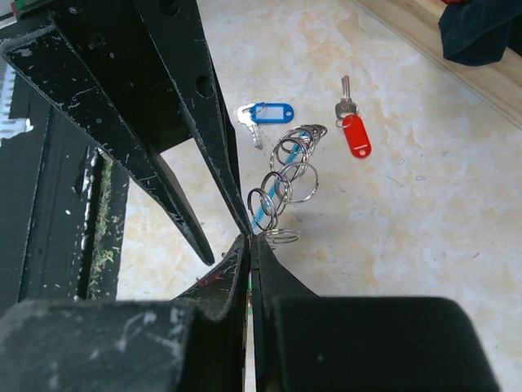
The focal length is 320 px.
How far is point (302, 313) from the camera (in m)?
0.038
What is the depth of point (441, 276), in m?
0.308
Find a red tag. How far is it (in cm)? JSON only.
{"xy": [354, 130], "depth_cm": 33.8}
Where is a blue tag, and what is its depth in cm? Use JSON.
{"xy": [263, 113], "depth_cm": 35.0}
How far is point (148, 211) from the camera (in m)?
0.343
